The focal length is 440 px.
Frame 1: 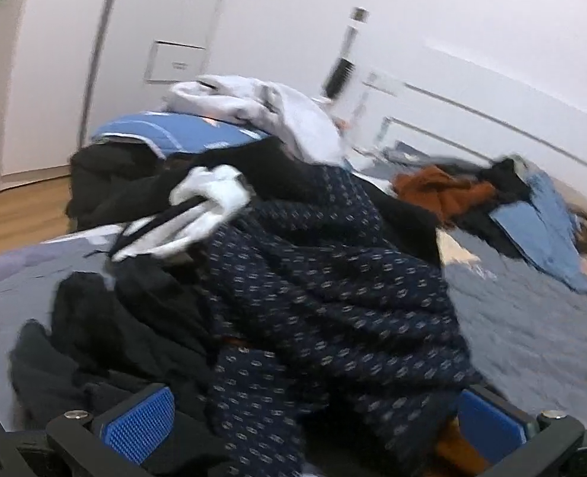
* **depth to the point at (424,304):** 12.9 inches.
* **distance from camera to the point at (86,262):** 18.8 inches.
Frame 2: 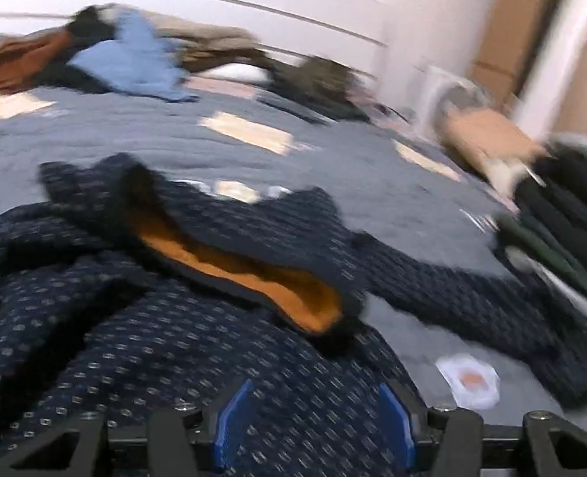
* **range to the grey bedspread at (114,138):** 27.5 inches.
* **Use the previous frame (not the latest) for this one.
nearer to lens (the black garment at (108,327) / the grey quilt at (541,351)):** The black garment.
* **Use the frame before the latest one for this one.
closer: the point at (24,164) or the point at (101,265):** The point at (101,265).
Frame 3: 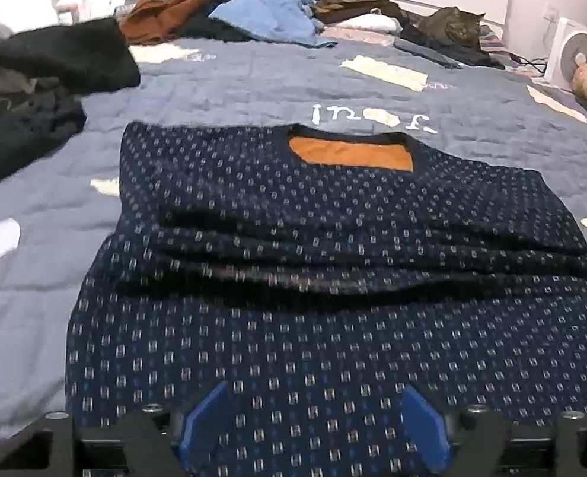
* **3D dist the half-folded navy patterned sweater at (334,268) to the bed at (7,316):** 9.4 inches.
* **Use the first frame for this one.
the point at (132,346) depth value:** 10.3 inches.
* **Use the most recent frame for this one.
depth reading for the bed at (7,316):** 10.2 inches.
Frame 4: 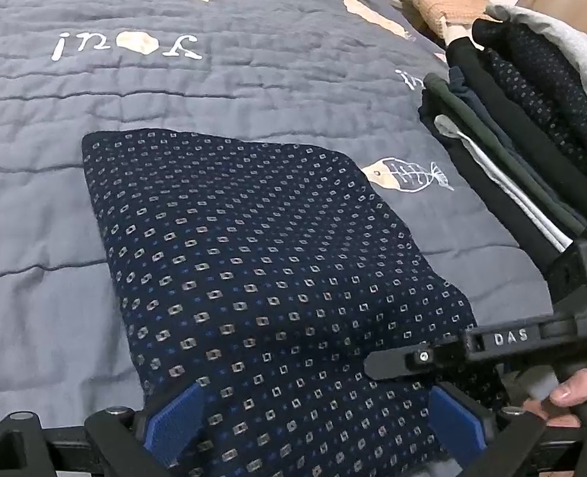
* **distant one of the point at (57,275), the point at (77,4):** The point at (77,4).
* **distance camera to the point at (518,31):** 19.9 inches.
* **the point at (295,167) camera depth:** 15.0 inches.
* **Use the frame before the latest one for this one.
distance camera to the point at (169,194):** 13.3 inches.
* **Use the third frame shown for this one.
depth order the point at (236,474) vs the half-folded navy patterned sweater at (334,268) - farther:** The half-folded navy patterned sweater at (334,268).
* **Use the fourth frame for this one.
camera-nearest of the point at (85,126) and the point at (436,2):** The point at (85,126).
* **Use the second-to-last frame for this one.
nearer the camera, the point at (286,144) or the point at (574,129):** The point at (286,144).
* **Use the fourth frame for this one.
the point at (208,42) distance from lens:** 22.9 inches.
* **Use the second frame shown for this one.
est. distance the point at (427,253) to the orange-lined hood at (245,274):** 13.3 inches.
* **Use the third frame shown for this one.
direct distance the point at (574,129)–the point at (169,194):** 37.5 inches.
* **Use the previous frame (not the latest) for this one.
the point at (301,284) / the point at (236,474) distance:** 4.8 inches.
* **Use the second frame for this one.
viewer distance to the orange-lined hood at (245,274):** 14.5 inches.
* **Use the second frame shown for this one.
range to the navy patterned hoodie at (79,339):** 10.6 inches.
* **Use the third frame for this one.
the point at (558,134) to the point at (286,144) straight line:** 24.7 inches.
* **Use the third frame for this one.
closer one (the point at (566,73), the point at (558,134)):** The point at (558,134).
